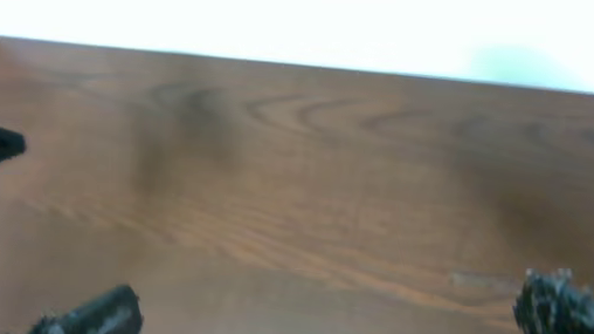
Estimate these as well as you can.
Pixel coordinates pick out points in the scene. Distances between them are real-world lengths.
- d(the spot at [282, 68], the spot at [423, 28]): 9.9 inches
- viewer distance to the spot at [423, 28]: 20.6 inches
- the spot at [143, 285] depth estimate: 20.7 inches
- lens-to-spot at [522, 272] distance: 16.9 inches
